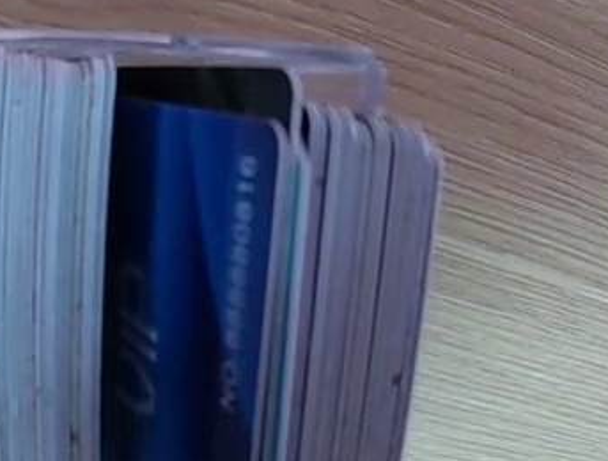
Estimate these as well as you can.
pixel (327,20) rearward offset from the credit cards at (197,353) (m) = 0.061
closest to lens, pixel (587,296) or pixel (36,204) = pixel (36,204)
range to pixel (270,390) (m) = 0.076
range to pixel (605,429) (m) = 0.166
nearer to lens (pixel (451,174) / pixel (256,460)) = pixel (256,460)
